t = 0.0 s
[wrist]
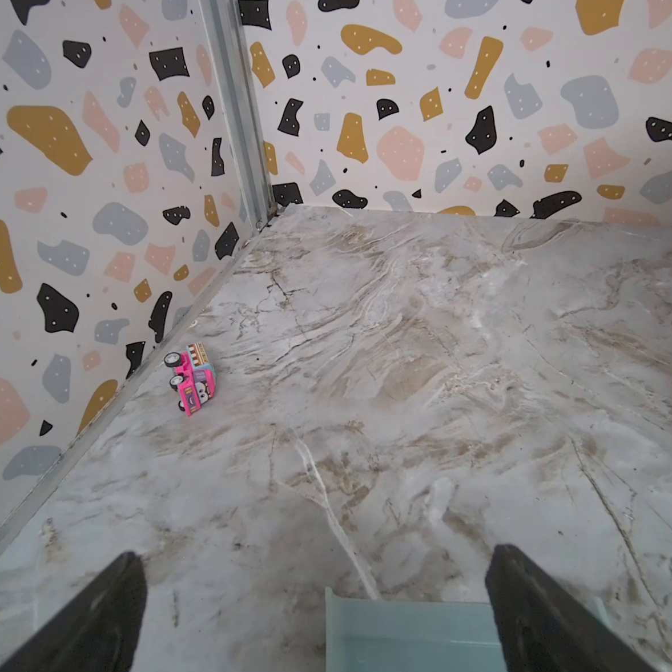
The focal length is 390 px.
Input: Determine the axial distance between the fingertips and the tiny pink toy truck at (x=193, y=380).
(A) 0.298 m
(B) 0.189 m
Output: B
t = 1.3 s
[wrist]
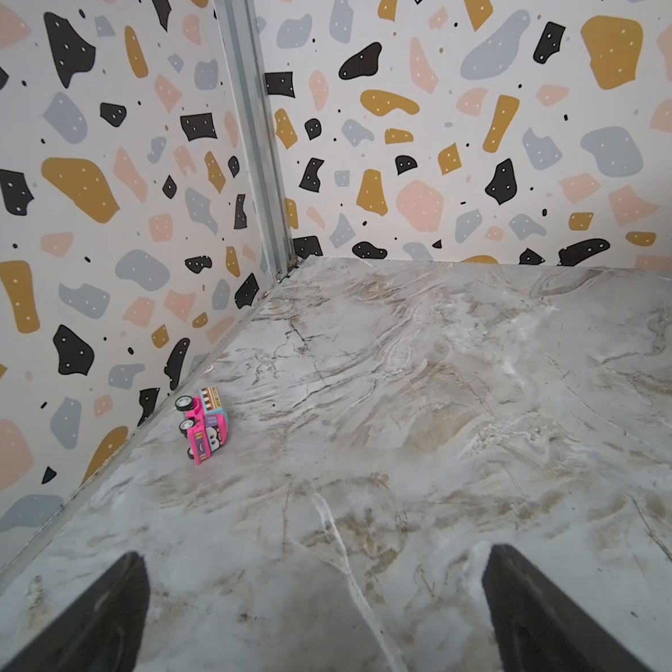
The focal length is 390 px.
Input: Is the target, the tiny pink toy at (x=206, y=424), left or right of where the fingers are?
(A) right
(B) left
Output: B
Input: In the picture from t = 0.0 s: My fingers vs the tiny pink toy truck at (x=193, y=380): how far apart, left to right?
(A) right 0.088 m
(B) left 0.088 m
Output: B
